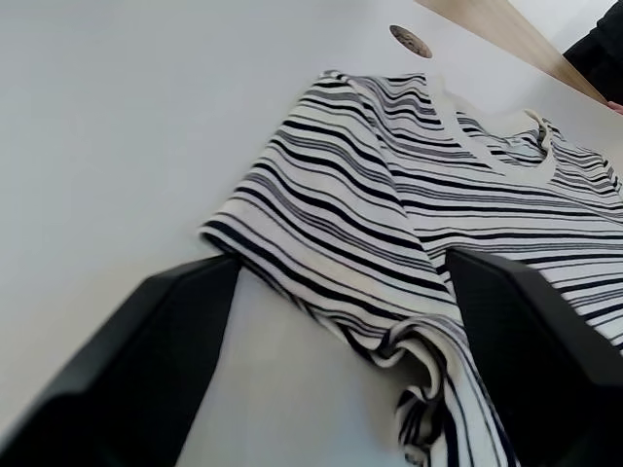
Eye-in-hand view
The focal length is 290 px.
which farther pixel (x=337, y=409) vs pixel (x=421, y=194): pixel (x=421, y=194)
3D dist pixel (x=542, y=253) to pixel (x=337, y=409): 14.6 cm
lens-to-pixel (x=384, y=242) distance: 12.7 cm
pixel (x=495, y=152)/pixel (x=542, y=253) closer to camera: pixel (x=542, y=253)
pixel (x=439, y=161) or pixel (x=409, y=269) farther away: pixel (x=439, y=161)
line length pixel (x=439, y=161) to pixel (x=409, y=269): 10.7 cm
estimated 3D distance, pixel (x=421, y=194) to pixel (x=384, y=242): 4.3 cm
